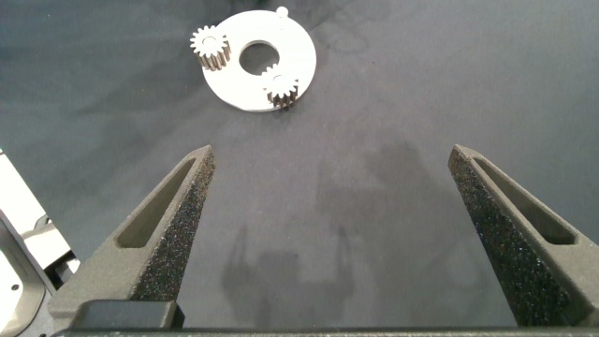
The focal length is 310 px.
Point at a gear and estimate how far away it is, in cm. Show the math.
Pixel: (211, 47)
Endpoints: (196, 55), (227, 40)
Apparent size = sqrt((227 - 196)^2 + (55 - 40)^2) = 34 px
Actual size ≈ 3.9 cm
Depth = focal length * actual size / apparent size = 310 * 3.9 / 34 = 35.6 cm
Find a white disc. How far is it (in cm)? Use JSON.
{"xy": [255, 27], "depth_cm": 37.2}
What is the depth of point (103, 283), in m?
0.069
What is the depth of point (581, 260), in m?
0.071
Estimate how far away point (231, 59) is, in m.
0.365
